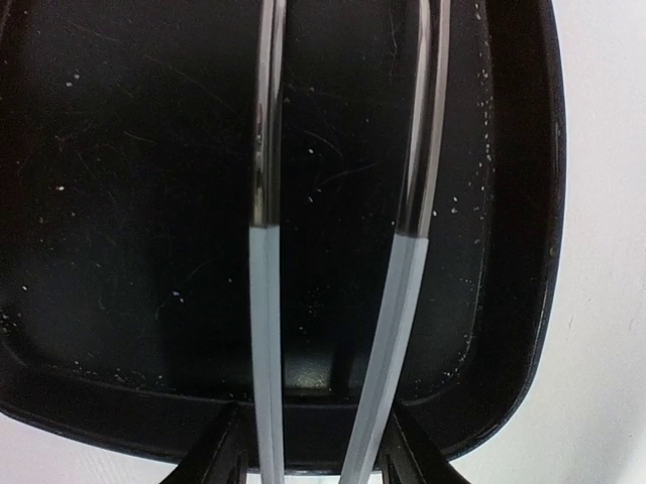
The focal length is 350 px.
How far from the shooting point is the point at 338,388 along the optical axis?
0.121 m

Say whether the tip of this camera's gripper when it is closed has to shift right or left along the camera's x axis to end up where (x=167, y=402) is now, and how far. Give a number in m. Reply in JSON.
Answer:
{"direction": "left", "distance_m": 0.058}

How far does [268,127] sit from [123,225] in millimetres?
61

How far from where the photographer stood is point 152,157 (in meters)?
0.107

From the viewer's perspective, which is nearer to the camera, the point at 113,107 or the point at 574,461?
the point at 113,107

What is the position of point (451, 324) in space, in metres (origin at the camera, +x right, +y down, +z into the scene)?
(0.050, 0.030, 0.119)

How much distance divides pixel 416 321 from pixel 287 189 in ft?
0.210

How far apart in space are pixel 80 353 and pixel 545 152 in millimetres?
189

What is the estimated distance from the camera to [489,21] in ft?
0.335

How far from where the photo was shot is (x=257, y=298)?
4.47 inches

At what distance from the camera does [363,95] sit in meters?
0.106

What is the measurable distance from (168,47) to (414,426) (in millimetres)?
141

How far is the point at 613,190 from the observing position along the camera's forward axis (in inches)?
4.49

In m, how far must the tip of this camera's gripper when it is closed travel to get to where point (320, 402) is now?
0.030

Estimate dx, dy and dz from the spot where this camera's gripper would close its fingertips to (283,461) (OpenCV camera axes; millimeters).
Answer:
(-10, 19, 4)

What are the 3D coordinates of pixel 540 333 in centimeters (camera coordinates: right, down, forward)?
(7.4, 3.0, 9.5)

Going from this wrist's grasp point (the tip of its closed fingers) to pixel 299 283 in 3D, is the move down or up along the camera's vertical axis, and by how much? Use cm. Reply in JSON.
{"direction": "up", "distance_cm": 3.8}

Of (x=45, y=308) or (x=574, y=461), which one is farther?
(x=574, y=461)

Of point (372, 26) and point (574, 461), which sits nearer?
point (372, 26)

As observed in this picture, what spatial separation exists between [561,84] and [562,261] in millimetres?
71

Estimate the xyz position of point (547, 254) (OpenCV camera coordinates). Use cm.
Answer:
(7.4, 0.4, 9.4)

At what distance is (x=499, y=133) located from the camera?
0.108 meters

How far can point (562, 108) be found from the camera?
86mm

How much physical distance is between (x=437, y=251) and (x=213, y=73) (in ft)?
0.320

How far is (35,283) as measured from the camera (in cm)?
11.2
